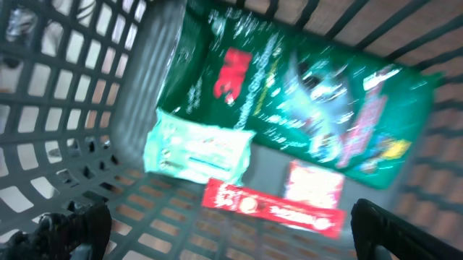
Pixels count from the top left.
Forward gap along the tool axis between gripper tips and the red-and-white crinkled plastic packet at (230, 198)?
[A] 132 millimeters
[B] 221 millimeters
[A]
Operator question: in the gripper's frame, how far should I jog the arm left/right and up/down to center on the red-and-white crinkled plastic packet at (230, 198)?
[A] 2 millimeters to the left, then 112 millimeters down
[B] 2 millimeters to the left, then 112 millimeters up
[A]
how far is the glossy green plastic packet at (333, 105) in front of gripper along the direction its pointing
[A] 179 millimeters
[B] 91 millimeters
[A]
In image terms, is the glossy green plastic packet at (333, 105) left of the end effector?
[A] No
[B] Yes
[A]
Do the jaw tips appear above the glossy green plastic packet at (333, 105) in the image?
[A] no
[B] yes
[A]
